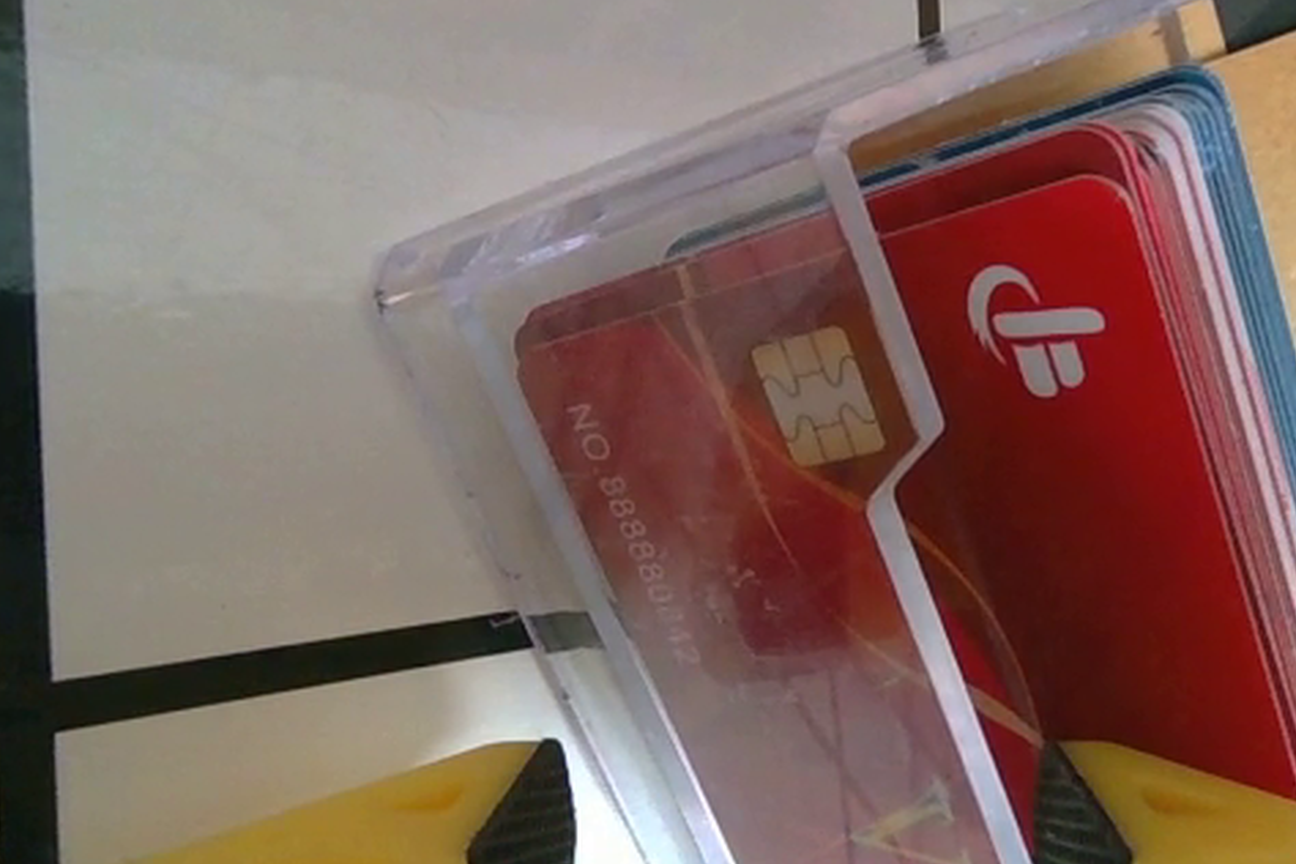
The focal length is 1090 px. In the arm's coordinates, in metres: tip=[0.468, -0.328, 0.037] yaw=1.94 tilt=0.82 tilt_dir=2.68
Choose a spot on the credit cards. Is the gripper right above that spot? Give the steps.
Credit cards: pixel (1119, 479)
Where the gripper would land: (793, 791)
Offset right in the image ≈ 0.007 m
Offset up in the image ≈ 0.027 m
Image right, in the arm's axes = (cos(yaw), sin(yaw)) = (cos(1.94), sin(1.94)) = (-0.361, 0.933)
Image up, in the arm's axes = (-sin(yaw), cos(yaw)) = (-0.933, -0.361)
Move = offset right × image right + offset up × image up = 0.007 × (-0.361, 0.933) + 0.027 × (-0.933, -0.361) = (-0.028, -0.003) m
Goal = tip + move = (0.468, -0.328) + (-0.028, -0.003) = (0.440, -0.331) m
Length of the move = √((-0.028)² + (-0.003)²) = 0.028 m
Lined up (within 0.02 m)? 0.028 ≥ 0.02, so no
